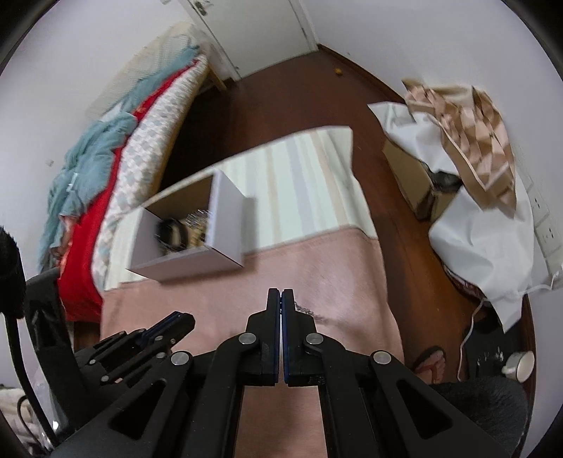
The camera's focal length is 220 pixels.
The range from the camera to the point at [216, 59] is 1478 mm.
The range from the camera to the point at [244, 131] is 1197 mm.
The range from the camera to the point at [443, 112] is 444 mm.
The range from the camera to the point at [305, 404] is 179 mm.
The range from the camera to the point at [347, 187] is 285 mm.
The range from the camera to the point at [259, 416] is 186 mm.
